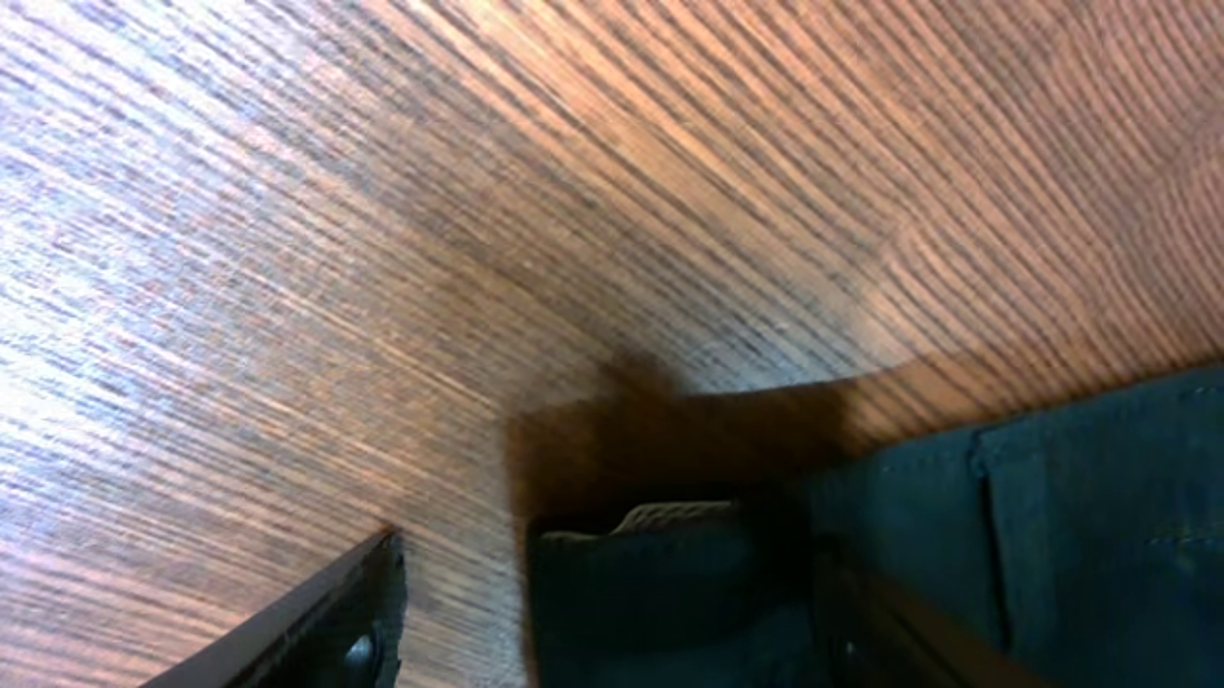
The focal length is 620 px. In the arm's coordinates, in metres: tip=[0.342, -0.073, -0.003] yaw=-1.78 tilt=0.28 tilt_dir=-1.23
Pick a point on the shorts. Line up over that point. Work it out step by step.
Shorts: at (668, 602)
Where the gripper would land: (597, 538)
Offset right in the image: about 0.012 m
Offset up in the image: about -0.014 m
Image right, in the arm's axes = (cos(yaw), sin(yaw)) = (cos(-1.78), sin(-1.78)) = (-0.208, -0.978)
Image up, in the arm's axes = (-sin(yaw), cos(yaw)) = (0.978, -0.208)
Move = offset right * image right + offset up * image up = 0.012 * (-0.208, -0.978) + (-0.014) * (0.978, -0.208) = (-0.016, -0.009) m
Goal = tip + move = (0.342, -0.073) + (-0.016, -0.009) = (0.326, -0.082) m
Length of the move = sqrt((-0.016)^2 + (-0.009)^2) = 0.018 m
Lined up to begin with (within 0.02 m)? 0.018 < 0.02, so yes
